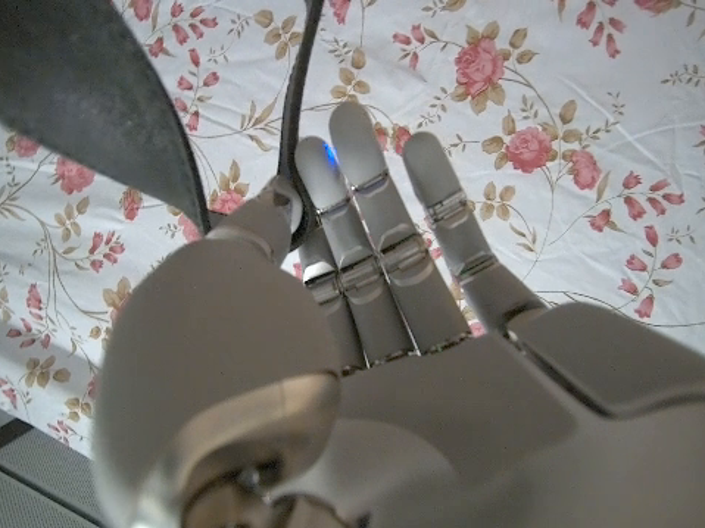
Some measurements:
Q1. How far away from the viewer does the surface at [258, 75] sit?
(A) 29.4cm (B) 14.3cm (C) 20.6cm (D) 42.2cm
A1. D

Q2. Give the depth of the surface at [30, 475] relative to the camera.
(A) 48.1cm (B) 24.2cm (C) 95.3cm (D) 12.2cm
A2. C

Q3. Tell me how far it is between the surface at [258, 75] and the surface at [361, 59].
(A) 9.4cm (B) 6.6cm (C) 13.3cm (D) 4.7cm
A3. C

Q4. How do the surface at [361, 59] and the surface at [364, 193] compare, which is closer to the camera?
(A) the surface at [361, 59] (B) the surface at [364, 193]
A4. B

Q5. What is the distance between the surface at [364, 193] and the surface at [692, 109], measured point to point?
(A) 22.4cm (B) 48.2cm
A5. B

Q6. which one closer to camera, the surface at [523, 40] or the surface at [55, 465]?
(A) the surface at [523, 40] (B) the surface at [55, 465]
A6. A

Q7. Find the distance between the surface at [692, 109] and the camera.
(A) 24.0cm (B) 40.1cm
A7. B

